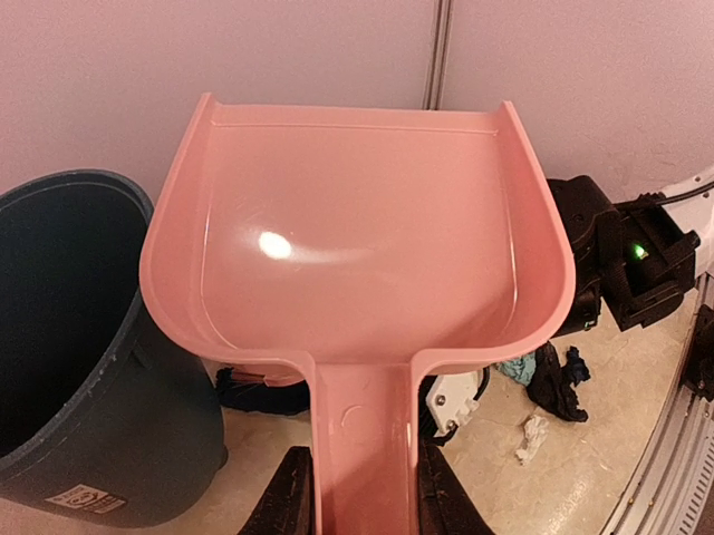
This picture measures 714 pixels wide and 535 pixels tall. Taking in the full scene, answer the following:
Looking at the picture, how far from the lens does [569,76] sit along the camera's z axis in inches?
24.49

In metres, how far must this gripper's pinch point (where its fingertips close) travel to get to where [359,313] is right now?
0.055

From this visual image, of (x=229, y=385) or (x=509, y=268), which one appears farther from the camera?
(x=229, y=385)

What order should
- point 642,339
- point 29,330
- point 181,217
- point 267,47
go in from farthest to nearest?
point 267,47 → point 642,339 → point 29,330 → point 181,217

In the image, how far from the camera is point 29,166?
1.232ft

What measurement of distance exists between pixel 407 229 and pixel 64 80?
1.593ft

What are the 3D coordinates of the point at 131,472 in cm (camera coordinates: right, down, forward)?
(-13.9, 12.5, 19.1)

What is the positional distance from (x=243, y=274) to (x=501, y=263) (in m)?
0.096

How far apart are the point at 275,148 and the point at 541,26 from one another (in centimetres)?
72.4

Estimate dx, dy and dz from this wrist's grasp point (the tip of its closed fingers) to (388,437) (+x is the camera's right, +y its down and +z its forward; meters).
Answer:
(0.006, -0.012, -0.009)

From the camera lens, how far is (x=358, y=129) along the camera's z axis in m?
0.163

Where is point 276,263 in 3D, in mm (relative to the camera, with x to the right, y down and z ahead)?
(-30, -2, 143)

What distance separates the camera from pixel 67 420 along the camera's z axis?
126 millimetres

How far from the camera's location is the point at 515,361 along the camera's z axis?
1.444 feet

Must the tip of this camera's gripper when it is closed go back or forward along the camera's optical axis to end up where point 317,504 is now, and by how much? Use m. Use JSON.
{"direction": "back", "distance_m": 0.024}

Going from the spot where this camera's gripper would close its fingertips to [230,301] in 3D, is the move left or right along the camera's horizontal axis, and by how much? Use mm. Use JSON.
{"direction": "left", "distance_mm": 47}

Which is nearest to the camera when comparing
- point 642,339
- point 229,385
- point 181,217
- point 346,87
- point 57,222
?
point 181,217

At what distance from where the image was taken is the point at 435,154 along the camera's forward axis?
160 millimetres

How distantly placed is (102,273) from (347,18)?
0.580m

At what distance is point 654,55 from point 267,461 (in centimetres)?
82.9

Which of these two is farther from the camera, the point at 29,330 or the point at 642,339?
the point at 642,339

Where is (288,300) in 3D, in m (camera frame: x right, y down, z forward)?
(-0.025, 0.011, 0.138)

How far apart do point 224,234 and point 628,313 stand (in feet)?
0.834

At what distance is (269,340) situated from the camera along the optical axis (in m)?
0.131

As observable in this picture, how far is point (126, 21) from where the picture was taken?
1.208ft

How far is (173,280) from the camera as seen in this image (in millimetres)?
121

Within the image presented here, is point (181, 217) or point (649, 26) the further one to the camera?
point (649, 26)
